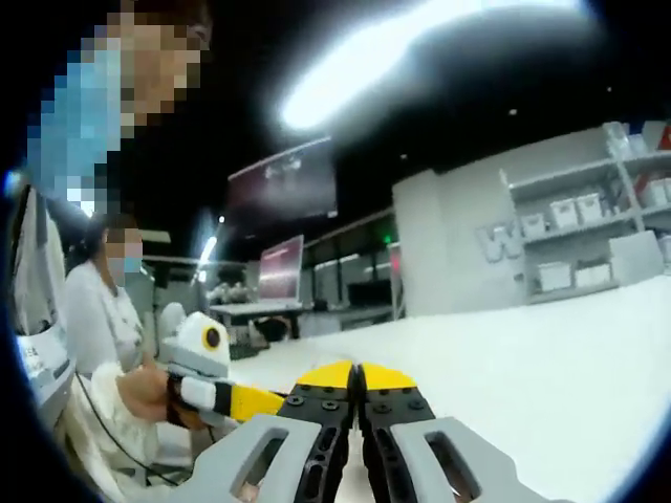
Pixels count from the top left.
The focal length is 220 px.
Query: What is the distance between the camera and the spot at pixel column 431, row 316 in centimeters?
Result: 118.4 cm
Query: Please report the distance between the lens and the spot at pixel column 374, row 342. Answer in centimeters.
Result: 67.0 cm
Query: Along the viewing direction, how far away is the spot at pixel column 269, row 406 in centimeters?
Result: 13.7 cm
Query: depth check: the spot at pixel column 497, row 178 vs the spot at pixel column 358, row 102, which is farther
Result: the spot at pixel column 497, row 178
